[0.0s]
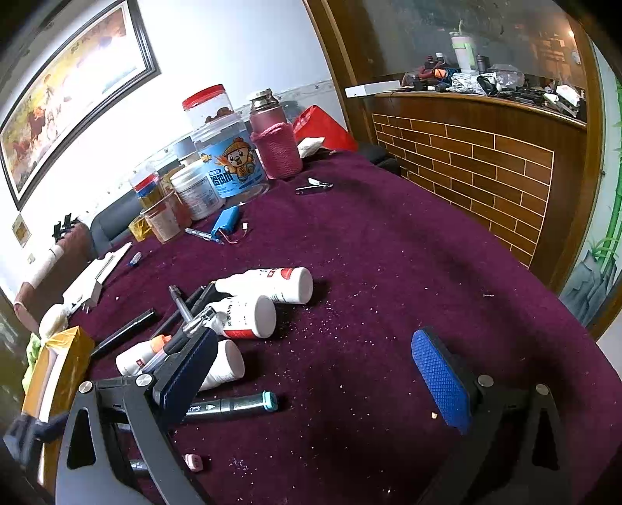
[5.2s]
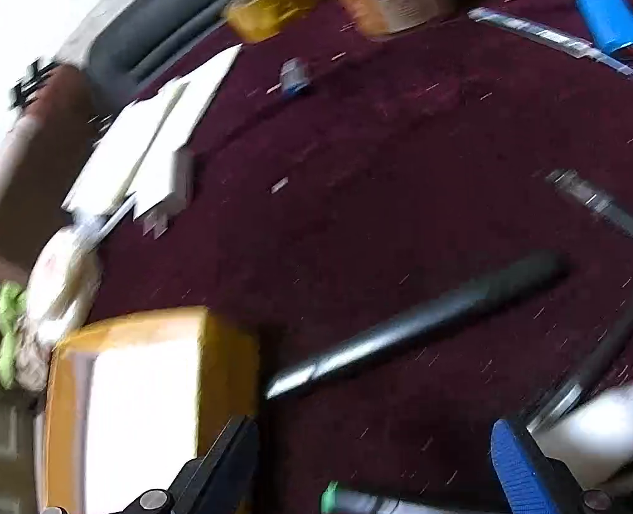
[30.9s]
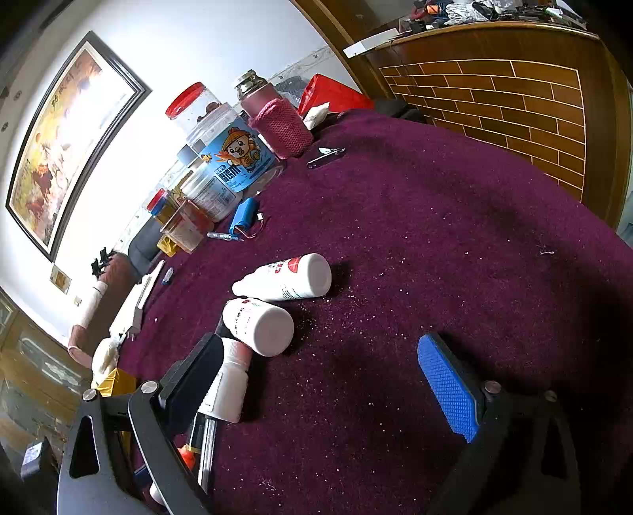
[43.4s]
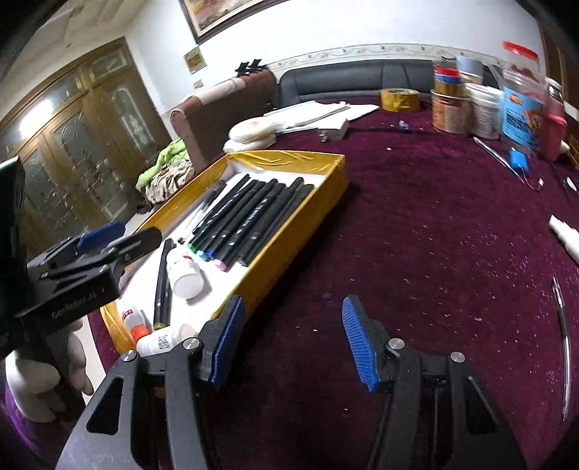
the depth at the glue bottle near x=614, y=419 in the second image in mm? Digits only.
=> 88
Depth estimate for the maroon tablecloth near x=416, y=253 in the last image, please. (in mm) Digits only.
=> 180
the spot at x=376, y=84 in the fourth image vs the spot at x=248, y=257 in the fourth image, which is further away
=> spot at x=376, y=84 in the fourth image
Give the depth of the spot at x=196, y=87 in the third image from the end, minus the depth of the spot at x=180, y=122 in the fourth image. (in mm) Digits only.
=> -671
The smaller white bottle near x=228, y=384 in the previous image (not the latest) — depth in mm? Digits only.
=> 136
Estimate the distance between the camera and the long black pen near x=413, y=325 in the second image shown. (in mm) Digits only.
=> 152
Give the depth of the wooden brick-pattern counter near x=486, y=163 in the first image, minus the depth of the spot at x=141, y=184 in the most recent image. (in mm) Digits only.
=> -1278
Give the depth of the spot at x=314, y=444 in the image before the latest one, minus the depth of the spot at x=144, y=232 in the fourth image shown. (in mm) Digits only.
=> -27
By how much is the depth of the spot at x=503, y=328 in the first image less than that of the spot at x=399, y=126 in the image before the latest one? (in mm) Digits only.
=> 117
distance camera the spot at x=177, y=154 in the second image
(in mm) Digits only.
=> 313
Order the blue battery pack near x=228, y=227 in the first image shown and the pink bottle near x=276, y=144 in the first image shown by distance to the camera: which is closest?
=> blue battery pack
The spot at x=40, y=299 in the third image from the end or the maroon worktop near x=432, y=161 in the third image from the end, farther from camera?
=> spot at x=40, y=299 in the third image from the end
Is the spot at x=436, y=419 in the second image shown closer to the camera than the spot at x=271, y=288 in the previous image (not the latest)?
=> yes
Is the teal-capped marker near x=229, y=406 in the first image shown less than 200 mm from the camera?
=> yes
